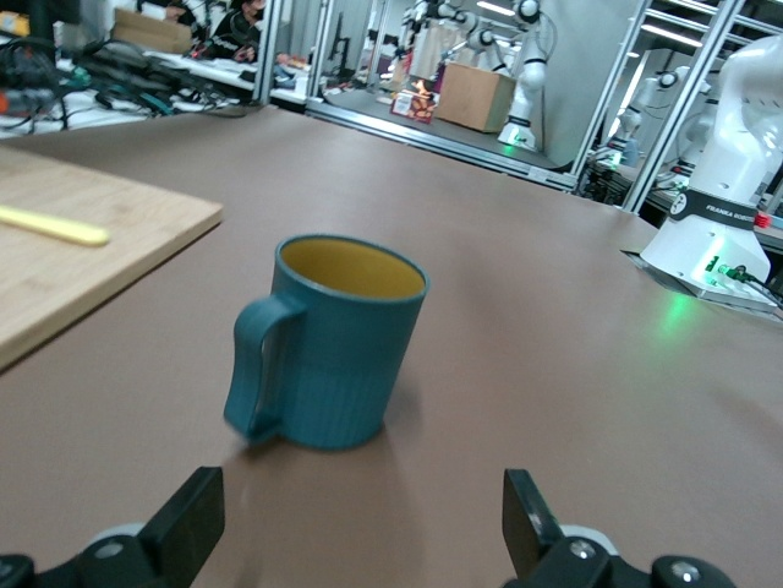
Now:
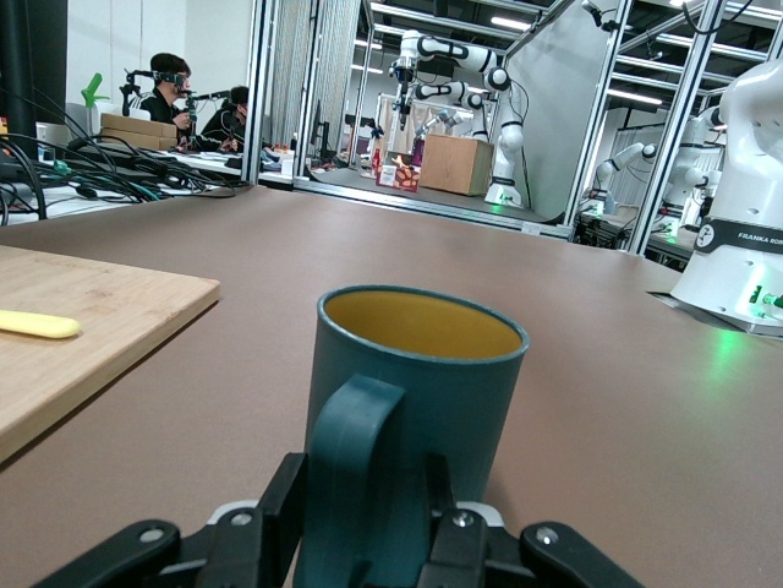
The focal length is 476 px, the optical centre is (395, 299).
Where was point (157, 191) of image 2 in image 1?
[170, 105]
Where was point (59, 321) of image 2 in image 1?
[93, 230]
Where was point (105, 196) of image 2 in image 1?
[122, 107]
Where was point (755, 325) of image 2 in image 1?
[706, 291]
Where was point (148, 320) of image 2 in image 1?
[162, 235]
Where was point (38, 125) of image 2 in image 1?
[54, 24]
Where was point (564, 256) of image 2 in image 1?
[558, 208]
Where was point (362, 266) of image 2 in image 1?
[355, 201]
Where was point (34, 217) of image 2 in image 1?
[58, 126]
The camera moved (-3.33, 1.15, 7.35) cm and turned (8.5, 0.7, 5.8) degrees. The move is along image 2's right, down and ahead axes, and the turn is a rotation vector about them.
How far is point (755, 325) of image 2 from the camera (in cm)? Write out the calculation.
Same point in image 1: (706, 291)
Lens distortion: small
With the camera's turn undone = (706, 291) rotated by (-8.5, -0.7, -5.8) degrees = (700, 330)
Disparity in x = 700 - 755 = -55 px
Pixels from centre = 700 - 395 = 305 px
Depth = (focal length * move right - pixels from centre * move ahead) / disparity = (476 * (-3.33) - 305 * 7.35) / (-55) = (-1585.08 - 2241.75) / (-55) = -3826.83 / (-55) = 69.6 cm
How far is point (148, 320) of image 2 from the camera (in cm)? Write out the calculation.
Same point in image 1: (162, 235)
Lens distortion: small
With the camera's turn undone = (162, 235) rotated by (-8.5, -0.7, -5.8) degrees = (154, 330)
Disparity in y = 330 - 320 = 10 px
Pixels from centre = 330 - 299 = 31 px
Depth = (focal length * move down - pixels from centre * move ahead) / disparity = (476 * 1.15 - 31 * 7.35) / 10 = (547.4 - 227.85) / 10 = 319.55 / 10 = 32.0 cm
